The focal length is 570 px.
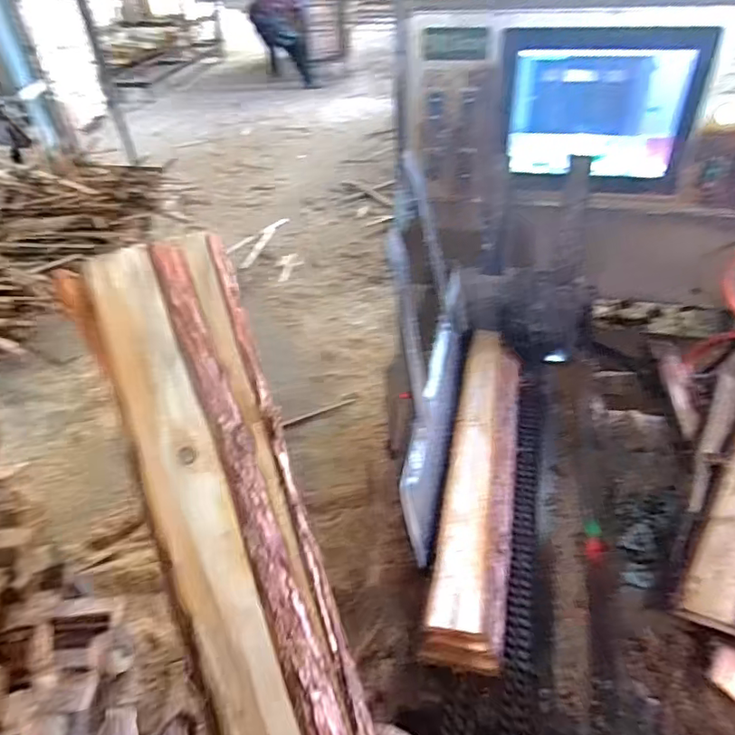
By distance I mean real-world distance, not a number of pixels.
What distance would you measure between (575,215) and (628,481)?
14.91 inches

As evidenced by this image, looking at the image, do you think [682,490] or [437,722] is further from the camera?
[682,490]

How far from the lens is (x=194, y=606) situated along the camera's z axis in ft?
1.108

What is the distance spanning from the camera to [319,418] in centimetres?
213.9

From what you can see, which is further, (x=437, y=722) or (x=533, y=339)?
(x=533, y=339)

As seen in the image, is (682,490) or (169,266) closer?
(169,266)

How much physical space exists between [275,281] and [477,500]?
2230 mm

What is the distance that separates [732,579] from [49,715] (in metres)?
1.301

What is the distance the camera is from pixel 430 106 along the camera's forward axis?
2.975 feet

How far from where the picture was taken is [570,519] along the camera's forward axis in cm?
75.7

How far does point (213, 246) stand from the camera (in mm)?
391

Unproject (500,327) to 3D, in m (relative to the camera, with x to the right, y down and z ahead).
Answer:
(0.224, -0.067, 0.951)

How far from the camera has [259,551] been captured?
0.339 meters

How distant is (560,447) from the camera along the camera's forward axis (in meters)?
0.858

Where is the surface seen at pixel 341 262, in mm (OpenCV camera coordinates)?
(-131, -536, 2926)

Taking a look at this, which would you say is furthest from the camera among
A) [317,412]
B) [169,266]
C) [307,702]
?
[317,412]

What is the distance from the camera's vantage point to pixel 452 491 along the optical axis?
28.32 inches

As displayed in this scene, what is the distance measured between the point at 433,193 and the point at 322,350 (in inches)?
61.74

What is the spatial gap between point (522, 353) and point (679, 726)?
100.2cm

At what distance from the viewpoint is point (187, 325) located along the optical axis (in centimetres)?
36.9

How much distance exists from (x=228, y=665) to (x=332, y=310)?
7.600ft

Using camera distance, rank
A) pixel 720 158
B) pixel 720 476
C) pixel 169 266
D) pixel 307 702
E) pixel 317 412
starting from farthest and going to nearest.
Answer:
1. pixel 317 412
2. pixel 720 158
3. pixel 720 476
4. pixel 169 266
5. pixel 307 702

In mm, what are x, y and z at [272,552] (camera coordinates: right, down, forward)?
(-58, 112, 342)
